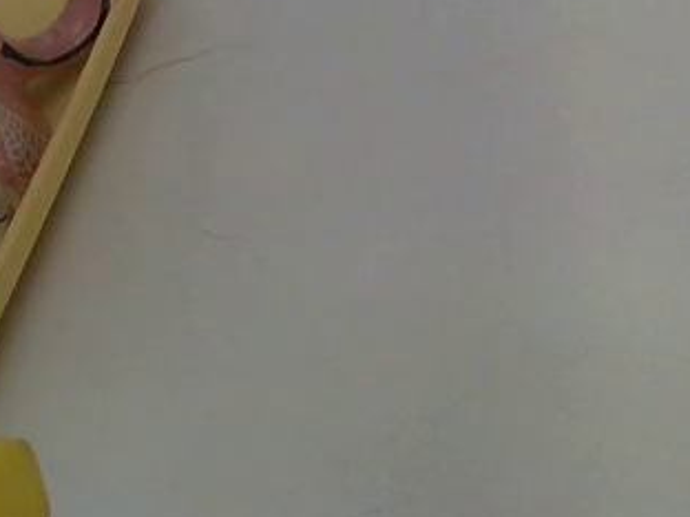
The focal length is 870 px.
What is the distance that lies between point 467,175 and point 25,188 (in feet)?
0.369

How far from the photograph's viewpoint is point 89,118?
253 mm

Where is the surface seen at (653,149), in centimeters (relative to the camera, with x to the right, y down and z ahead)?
(7.2, -2.5, 19.4)

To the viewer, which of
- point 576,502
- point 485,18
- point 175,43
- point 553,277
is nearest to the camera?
point 576,502

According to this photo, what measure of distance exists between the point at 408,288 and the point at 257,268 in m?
0.037

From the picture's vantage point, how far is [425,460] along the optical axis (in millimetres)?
170

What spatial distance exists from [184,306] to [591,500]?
0.101 meters

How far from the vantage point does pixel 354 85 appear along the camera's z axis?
0.232 metres

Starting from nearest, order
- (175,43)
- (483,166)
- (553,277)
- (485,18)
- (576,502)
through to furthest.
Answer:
(576,502)
(553,277)
(483,166)
(485,18)
(175,43)

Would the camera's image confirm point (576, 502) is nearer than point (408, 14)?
Yes

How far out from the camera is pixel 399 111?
0.223 m

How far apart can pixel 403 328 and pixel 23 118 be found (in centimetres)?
11.7

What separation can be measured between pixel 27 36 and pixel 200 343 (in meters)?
0.137

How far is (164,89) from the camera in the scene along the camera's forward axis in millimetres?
252

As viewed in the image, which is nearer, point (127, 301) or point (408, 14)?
point (127, 301)

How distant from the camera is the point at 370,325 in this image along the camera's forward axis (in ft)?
0.623

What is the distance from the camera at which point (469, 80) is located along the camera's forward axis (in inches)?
8.74

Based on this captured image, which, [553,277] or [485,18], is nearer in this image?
[553,277]

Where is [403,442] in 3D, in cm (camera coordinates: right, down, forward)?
(1.2, 3.6, 17.4)

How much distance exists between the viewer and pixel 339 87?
0.233 metres

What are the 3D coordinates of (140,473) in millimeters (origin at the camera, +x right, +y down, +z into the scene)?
(-41, 43, 187)

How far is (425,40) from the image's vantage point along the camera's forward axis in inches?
9.22

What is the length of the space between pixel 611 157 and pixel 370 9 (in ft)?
0.295
